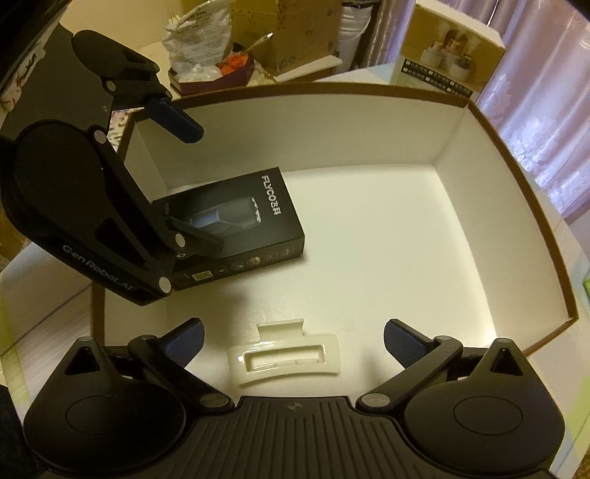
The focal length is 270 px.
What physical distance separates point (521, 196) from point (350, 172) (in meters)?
0.184

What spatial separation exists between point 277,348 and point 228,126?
190mm

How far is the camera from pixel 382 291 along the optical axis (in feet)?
0.788

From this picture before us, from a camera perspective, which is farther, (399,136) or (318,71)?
(318,71)

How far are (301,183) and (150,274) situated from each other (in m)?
0.204

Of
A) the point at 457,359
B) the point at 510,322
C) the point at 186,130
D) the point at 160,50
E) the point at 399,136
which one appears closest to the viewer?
the point at 457,359

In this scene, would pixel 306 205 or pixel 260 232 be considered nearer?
pixel 260 232

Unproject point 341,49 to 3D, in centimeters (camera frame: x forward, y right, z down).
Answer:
(108.5, 23.7, -102.2)

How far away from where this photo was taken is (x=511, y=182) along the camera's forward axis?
18.8 centimetres

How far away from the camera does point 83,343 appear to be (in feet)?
0.226

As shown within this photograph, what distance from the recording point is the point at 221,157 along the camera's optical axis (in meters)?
0.250

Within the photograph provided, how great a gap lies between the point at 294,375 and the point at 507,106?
1.370 m

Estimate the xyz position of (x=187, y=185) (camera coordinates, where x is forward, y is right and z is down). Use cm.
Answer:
(27.2, -11.2, -7.4)

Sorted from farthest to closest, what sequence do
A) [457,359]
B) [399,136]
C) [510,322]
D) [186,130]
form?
[399,136] → [510,322] → [186,130] → [457,359]

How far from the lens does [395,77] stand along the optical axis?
0.319 metres

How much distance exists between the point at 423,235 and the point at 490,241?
0.075 m

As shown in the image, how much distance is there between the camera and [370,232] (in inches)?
10.40

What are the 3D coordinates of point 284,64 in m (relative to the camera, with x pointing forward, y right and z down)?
(0.901, -0.038, -0.748)

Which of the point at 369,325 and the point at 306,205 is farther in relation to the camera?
the point at 306,205

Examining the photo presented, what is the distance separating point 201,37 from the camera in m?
0.707

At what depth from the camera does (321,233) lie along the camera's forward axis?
26.0 centimetres

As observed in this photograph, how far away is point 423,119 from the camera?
0.787ft

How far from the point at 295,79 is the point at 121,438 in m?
1.187
